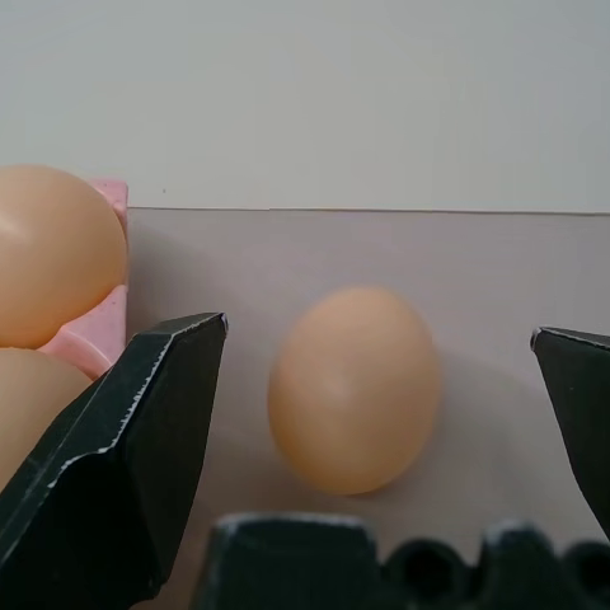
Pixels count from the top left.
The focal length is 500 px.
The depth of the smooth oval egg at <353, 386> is 9.8 cm.
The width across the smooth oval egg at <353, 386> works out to 3.9 cm.
